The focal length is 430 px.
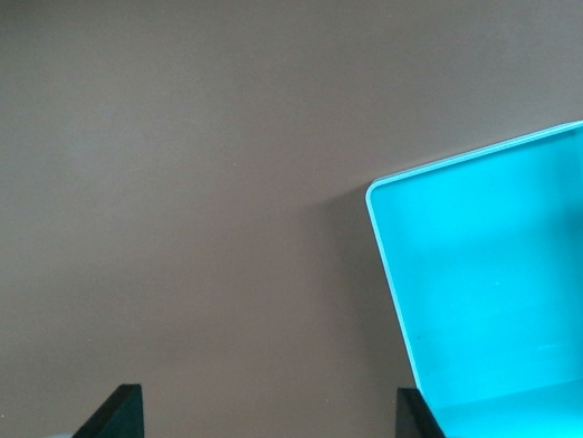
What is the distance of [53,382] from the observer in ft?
1.87

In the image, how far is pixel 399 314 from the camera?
0.41 m

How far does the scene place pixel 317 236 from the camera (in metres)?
0.50

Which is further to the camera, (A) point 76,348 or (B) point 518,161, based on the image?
(A) point 76,348

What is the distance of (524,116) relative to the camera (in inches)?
17.80

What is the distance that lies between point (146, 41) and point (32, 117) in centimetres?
16.2

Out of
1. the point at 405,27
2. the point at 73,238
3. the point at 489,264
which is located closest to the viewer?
the point at 405,27

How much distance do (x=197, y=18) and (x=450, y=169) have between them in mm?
316

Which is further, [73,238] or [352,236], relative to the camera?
[73,238]

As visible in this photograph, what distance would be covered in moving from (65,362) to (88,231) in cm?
18.4

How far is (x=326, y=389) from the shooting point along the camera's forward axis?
53.2 cm

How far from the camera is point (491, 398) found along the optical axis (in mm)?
510

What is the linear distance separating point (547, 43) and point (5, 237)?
0.65 meters

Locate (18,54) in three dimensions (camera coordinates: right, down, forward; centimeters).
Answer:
(-30.4, -18.3, 49.4)

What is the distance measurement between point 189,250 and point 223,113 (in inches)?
6.47

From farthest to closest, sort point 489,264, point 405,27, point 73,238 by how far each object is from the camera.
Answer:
point 73,238 > point 489,264 > point 405,27

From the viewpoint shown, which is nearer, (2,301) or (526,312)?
(526,312)

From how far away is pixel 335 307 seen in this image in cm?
51.1

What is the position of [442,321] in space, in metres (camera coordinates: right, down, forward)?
(0.179, 0.121, 0.501)

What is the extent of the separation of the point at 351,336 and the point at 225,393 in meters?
0.18

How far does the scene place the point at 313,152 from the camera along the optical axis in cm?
48.1

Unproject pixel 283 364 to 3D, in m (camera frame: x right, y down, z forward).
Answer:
(-0.010, 0.182, 0.531)

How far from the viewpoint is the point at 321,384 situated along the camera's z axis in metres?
0.53
